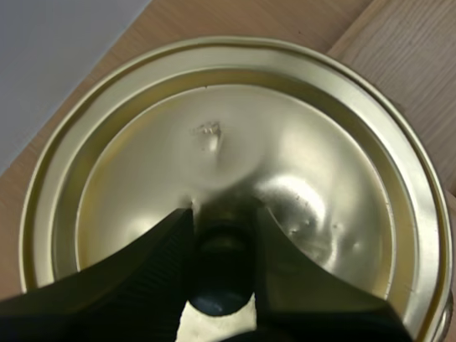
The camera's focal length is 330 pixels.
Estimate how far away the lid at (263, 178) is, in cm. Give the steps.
Real span ≈ 16.4 cm
Opposite edges: (44, 150), (443, 202)
Span in the image = sqrt((443 - 44)^2 + (202 - 150)^2) = 402 px
Distance from the camera = focal length * real span / span in the image = 330 * 16.4 / 402 = 13.5 cm
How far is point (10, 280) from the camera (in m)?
0.309
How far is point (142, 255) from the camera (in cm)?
8.9
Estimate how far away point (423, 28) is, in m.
0.287
